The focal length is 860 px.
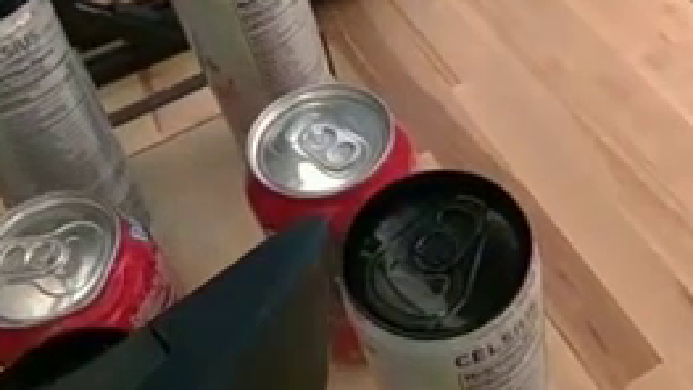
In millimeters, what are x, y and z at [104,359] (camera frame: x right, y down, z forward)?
(-19, 13, 73)

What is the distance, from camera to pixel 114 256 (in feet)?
1.005

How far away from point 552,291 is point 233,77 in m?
0.279

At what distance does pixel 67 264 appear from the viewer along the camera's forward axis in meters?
0.308

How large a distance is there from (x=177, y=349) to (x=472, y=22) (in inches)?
27.17

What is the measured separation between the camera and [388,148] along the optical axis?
30.9 centimetres

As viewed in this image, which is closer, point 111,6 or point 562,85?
point 562,85

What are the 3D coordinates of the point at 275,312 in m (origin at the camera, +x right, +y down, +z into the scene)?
(-0.006, 0.010, 0.080)

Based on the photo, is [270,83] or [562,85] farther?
[562,85]

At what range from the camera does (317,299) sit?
0.094m

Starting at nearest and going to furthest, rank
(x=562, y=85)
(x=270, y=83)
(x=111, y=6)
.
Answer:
(x=270, y=83)
(x=562, y=85)
(x=111, y=6)

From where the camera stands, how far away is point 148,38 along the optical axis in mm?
753

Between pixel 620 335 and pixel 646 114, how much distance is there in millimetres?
188

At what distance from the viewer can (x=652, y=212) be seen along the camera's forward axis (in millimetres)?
579

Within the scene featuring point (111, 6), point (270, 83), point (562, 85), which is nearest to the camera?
point (270, 83)

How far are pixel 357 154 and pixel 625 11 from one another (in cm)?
47.8

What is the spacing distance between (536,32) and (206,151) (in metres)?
0.339

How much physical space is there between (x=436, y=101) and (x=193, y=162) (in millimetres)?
254

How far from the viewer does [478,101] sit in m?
0.675

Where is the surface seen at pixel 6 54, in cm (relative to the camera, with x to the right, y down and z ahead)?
(-12.9, -5.5, 34.4)

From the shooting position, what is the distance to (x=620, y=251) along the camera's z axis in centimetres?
56.7

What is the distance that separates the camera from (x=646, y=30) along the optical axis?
2.243ft
